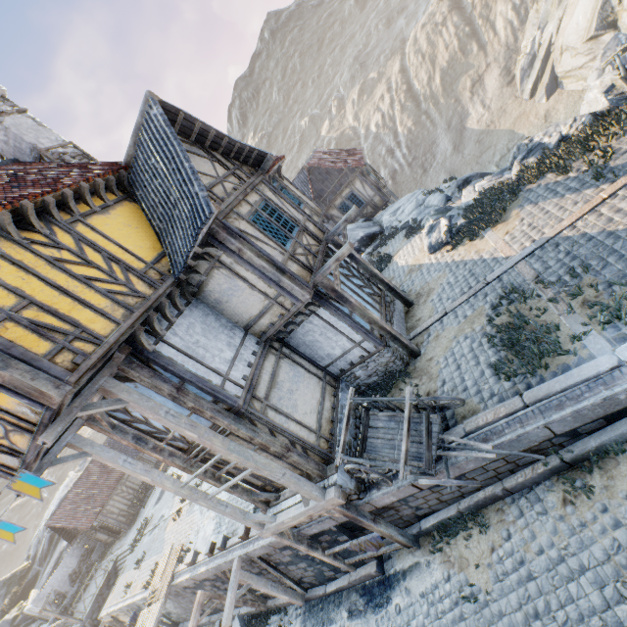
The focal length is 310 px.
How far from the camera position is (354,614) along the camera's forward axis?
977 cm

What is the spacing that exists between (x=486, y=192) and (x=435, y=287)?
156 inches

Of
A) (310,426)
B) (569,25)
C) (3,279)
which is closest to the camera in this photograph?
(3,279)

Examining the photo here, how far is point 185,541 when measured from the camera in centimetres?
1597

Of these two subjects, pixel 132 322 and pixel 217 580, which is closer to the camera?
pixel 132 322

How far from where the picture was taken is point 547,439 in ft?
20.6

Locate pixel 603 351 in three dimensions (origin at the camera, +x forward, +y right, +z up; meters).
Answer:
(5.64, 5.22, -0.68)

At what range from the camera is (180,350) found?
7.44m

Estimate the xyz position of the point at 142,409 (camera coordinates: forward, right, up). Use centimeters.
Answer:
(634, -346, -193)

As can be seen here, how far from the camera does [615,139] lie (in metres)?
8.38

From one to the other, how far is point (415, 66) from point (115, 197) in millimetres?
54789

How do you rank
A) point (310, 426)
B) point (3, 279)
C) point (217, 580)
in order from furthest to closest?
point (217, 580)
point (310, 426)
point (3, 279)

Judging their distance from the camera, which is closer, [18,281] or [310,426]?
[18,281]

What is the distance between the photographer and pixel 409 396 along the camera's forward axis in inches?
263

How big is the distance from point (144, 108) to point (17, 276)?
17.0ft

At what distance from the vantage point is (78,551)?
2934 cm

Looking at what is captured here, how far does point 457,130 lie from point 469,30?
44.0ft

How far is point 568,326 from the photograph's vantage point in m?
6.42

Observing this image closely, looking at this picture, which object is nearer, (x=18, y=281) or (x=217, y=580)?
(x=18, y=281)

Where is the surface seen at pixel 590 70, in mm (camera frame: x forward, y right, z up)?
(25281, 22319, 19632)

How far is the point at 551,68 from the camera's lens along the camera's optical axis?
28.9 meters

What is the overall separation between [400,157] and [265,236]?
4365 cm

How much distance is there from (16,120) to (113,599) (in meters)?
26.6
